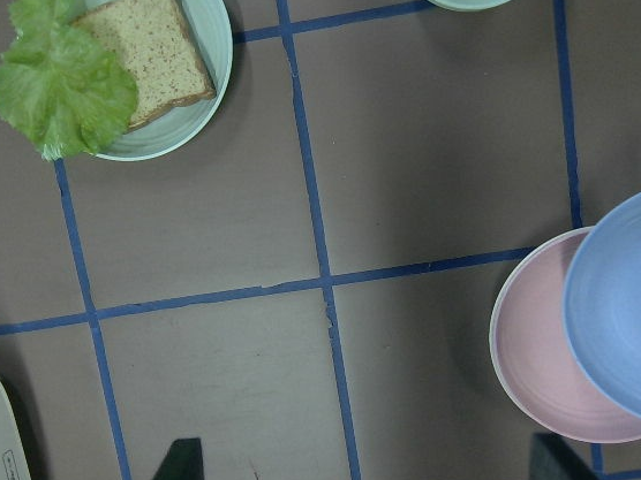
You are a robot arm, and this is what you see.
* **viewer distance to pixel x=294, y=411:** 0.541 m
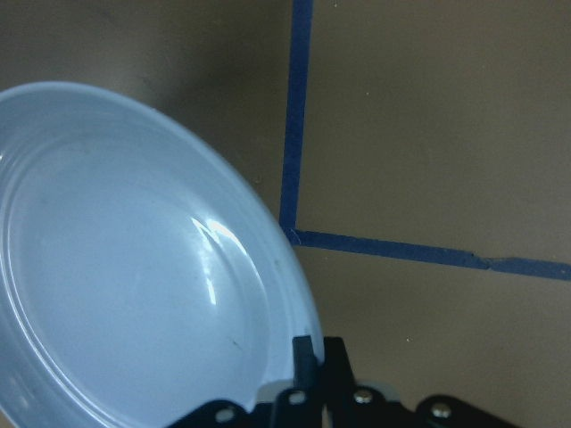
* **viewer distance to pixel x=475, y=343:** 0.244 m
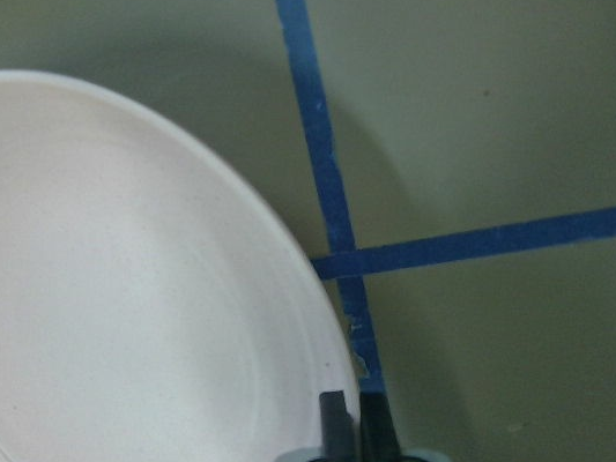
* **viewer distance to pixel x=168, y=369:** 0.188 m
